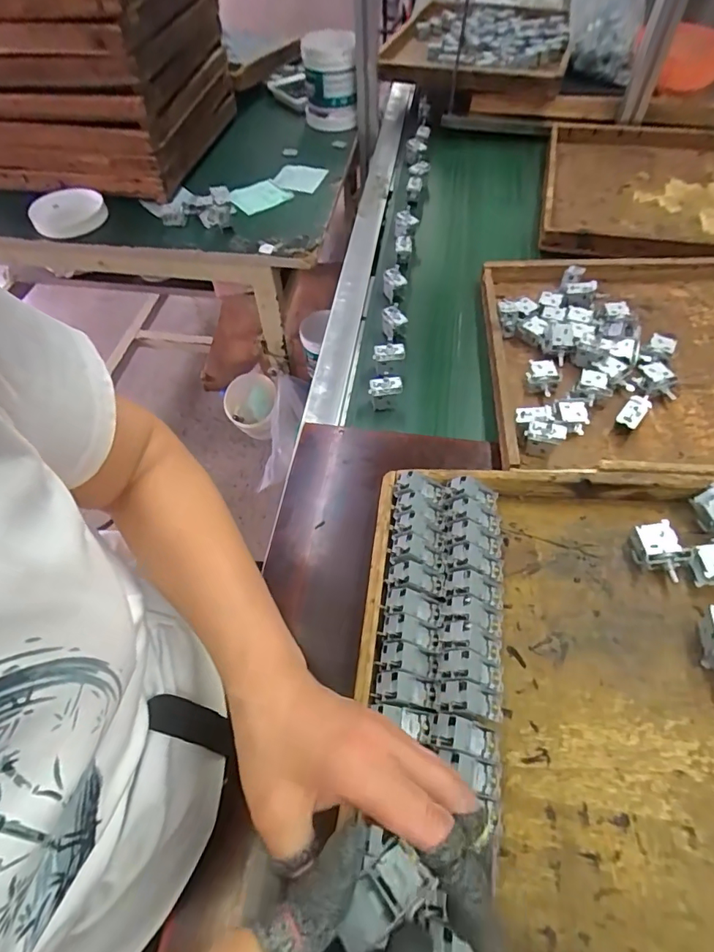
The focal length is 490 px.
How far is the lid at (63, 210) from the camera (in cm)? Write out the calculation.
Edges: (30, 221), (106, 206)
True span ≈ 13.0 cm
Apparent span = √((106 − 30)² + (221 − 206)²) = 77 px
Distance from the camera = focal length × true span / apparent span = 490 × 13.0 / 77 = 82.7 cm
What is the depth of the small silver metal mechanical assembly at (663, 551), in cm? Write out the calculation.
Edges: (630, 533), (687, 560)
True span ≈ 5.8 cm
Apparent span = √((687 − 630)² + (560 − 533)²) = 63 px
Distance from the camera = focal length × true span / apparent span = 490 × 5.8 / 63 = 45.1 cm
